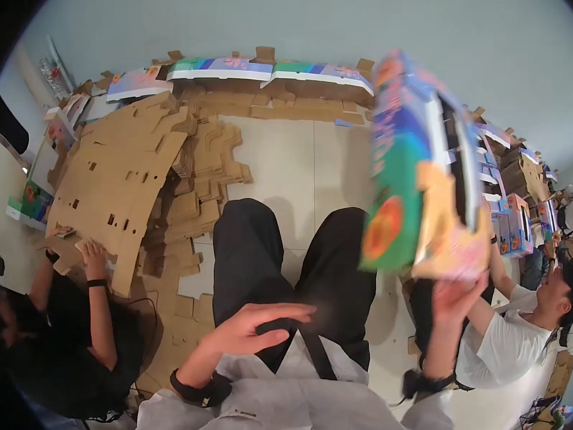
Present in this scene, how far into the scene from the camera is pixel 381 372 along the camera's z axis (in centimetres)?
59.3

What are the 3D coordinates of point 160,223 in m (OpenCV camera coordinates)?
(-0.486, 0.031, 0.744)

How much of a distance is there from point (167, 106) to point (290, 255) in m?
0.806

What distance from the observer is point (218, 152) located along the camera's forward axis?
855 mm

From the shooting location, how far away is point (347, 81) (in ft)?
2.539

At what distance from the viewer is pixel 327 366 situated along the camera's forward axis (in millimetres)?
355

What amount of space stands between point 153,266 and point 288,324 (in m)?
0.627

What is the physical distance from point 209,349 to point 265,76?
0.930m

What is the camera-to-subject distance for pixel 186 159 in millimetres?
752

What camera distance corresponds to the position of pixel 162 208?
74.9 cm

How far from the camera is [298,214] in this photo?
0.871 metres

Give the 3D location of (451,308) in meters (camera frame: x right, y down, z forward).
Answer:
(0.292, 0.169, 0.285)

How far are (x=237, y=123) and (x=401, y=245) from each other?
3.135 feet

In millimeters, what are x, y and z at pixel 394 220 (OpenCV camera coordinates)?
(127, 6, 237)

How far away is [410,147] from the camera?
0.782ft

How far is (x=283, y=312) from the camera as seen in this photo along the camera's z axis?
26.2 cm
